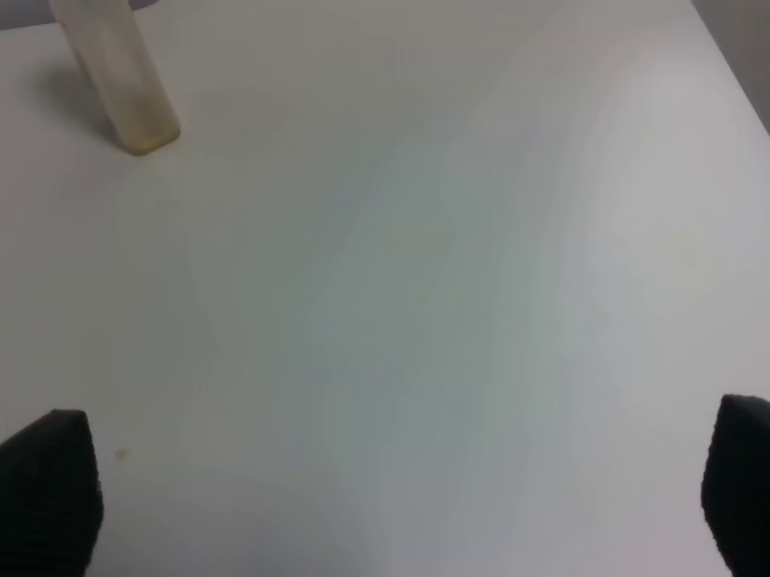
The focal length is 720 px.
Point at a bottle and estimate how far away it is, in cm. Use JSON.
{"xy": [102, 33], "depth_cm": 43.9}
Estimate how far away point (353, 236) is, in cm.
44.9
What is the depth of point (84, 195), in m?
0.488
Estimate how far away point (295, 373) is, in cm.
39.1
